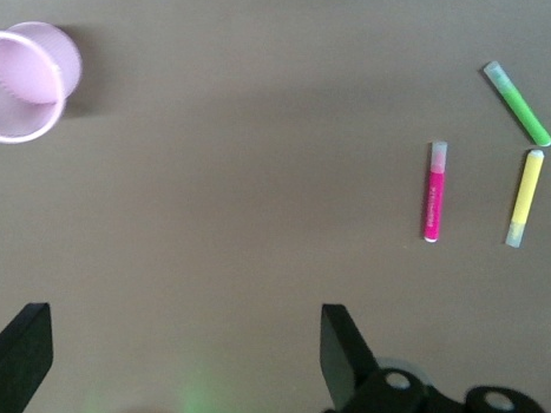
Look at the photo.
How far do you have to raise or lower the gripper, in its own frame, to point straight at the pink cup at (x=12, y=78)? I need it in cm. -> You'd move 11.6cm up.
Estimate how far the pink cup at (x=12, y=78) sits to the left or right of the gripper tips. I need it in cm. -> 18.8cm to the left, roughly.
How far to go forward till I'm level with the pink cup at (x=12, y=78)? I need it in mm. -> The pink cup at (x=12, y=78) is 289mm ahead.
